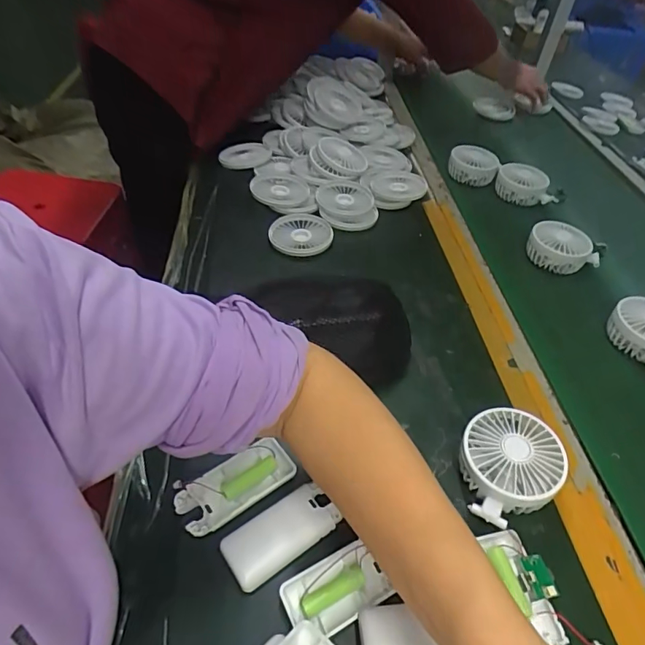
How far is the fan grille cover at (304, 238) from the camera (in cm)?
65.8
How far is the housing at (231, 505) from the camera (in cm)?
39.6
